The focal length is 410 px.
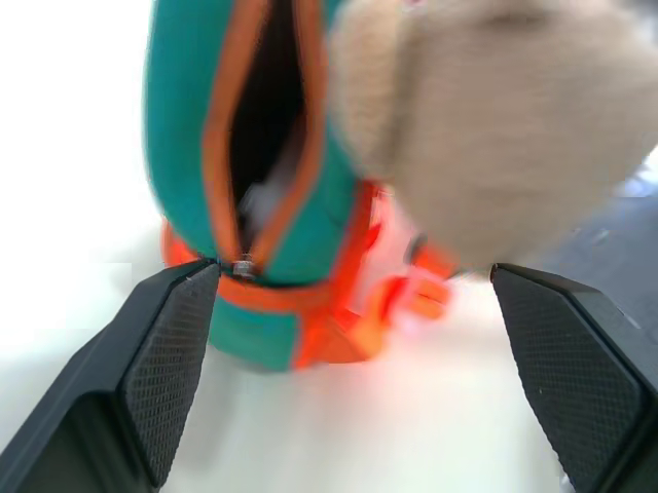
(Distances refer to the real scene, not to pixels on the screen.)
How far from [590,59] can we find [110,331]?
0.107 m

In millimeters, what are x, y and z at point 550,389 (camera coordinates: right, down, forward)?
(42, 28, 77)

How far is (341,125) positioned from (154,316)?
0.063 meters

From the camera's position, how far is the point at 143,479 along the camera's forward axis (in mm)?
66

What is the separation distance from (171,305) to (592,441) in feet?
0.243

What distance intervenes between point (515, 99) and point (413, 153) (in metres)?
0.025

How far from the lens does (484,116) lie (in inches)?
3.51

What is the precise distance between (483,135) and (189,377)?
82mm

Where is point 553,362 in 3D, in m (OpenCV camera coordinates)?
(0.043, 0.022, 0.077)

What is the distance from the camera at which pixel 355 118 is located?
9.9 centimetres

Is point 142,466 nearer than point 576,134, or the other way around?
point 142,466

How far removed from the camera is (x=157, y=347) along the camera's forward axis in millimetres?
66

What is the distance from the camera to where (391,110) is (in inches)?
3.79

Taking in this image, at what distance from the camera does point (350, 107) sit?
9.8cm

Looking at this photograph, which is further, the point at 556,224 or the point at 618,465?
the point at 556,224

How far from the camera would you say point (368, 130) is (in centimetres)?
9.9

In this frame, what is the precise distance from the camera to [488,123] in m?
0.089

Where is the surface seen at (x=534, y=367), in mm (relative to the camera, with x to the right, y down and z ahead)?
(43, 25, 84)

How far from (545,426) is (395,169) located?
66 mm

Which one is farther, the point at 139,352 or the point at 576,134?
the point at 576,134

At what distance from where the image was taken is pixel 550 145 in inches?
3.51
